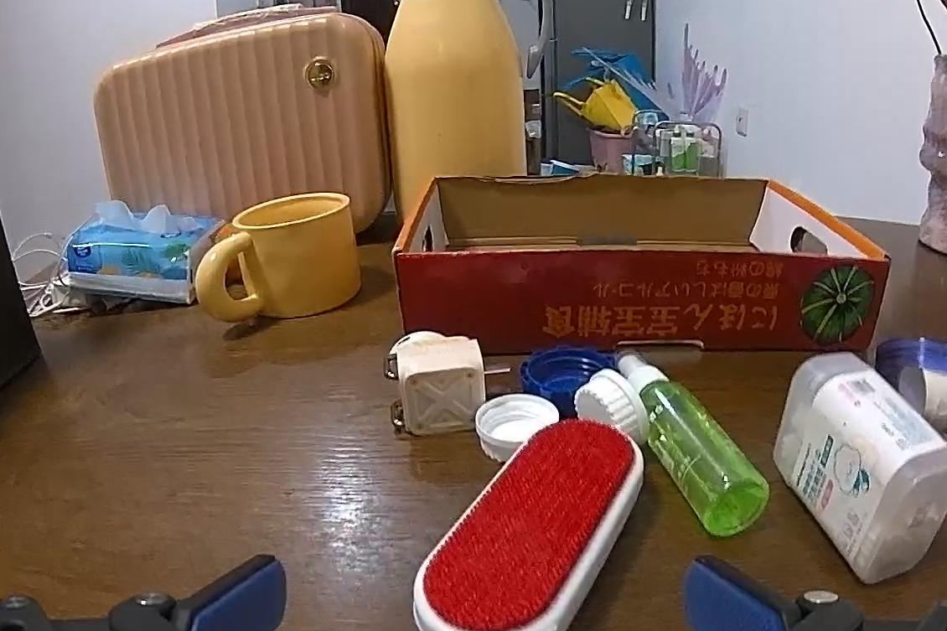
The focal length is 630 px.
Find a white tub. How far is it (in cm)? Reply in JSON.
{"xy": [866, 463], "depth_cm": 20.9}
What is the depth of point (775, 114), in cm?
151.8
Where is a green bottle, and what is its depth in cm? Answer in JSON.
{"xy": [700, 454], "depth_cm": 25.8}
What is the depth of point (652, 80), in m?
2.719
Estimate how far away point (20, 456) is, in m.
0.327
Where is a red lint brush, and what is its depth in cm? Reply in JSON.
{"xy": [532, 534], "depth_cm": 22.3}
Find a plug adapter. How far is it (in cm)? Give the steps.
Pixel: (435, 393)
Edges: (430, 331), (442, 433)
Apparent size = sqrt((442 - 430)**2 + (433 - 331)**2) = 103 px
Physical size ~ 5.5 cm
Distance from the camera = focal length * physical size / apparent size = 630 * 5.5 / 103 = 33.6 cm
